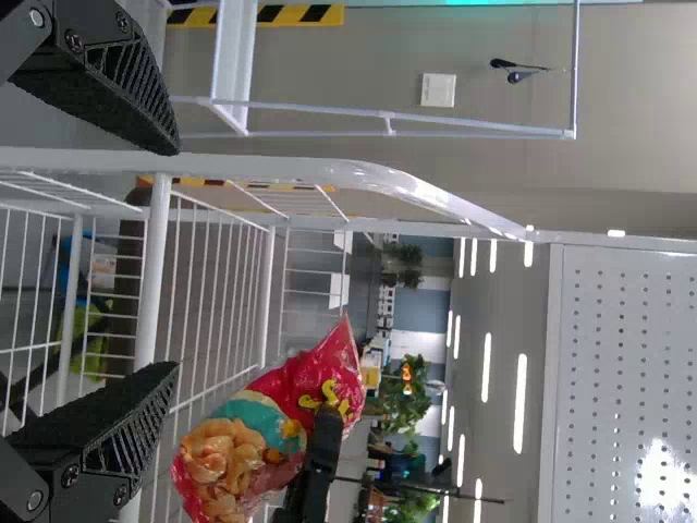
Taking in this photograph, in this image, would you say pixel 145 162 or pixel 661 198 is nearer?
pixel 145 162

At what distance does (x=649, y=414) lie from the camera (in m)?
0.479

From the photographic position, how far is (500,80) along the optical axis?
153.4cm

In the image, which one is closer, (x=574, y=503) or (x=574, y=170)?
(x=574, y=503)

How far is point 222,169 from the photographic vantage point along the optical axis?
28.9cm

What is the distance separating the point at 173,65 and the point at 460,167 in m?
1.227

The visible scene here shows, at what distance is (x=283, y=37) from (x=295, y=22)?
0.073 meters

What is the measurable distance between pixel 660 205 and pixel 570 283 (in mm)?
1439

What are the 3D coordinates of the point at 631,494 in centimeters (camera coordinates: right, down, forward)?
(31.9, 26.7, 47.7)

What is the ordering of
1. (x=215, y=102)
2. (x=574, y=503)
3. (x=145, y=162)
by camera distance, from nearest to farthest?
1. (x=145, y=162)
2. (x=574, y=503)
3. (x=215, y=102)

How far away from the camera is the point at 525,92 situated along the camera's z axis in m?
1.517

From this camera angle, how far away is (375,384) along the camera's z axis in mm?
8019

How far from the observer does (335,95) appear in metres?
1.626

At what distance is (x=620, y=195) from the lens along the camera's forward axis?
150.5cm

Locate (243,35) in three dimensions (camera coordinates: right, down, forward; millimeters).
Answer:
(-370, -789, 1510)

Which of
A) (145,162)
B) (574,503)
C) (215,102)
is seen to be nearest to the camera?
(145,162)

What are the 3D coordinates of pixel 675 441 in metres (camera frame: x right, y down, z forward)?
(0.368, 0.207, 0.475)

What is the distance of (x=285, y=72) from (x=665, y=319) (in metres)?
1.546

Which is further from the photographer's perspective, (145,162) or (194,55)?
(194,55)

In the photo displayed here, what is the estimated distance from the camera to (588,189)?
1.460m

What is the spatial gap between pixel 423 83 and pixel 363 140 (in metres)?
0.301

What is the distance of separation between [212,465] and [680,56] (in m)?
1.873

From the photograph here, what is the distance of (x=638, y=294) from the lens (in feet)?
1.603
